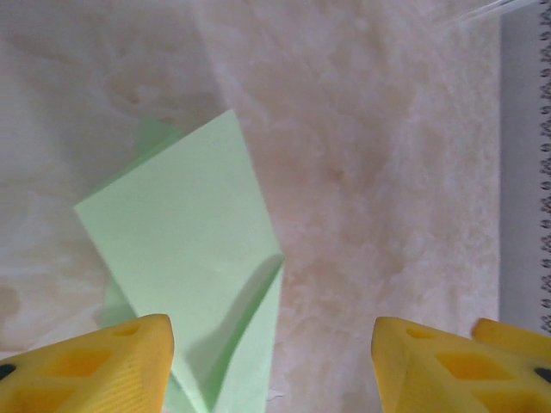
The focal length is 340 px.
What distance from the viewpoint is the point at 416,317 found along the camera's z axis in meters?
0.33

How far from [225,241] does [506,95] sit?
600 millimetres

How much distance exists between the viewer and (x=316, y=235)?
0.769ft

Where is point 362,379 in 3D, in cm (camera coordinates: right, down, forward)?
(7.3, 13.5, 26.7)

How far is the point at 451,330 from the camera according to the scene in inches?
14.96

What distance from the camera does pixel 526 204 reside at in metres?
0.53

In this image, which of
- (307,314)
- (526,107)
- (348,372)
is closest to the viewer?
(307,314)

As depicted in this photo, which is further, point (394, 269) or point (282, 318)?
point (394, 269)

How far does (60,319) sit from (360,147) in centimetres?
22.7

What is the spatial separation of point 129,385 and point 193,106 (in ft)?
0.46

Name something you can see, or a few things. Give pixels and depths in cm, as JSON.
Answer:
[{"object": "tabletop", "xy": [387, 171], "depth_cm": 29.7}]

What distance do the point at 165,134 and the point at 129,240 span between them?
5.3 centimetres

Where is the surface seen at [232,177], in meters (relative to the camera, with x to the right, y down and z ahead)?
(-0.021, -0.018, 0.190)

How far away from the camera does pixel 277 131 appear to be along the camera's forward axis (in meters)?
0.21

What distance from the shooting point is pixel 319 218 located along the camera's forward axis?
23.7 cm

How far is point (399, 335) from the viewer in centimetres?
7.8

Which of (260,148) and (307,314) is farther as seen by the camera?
(307,314)

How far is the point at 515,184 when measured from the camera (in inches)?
21.18
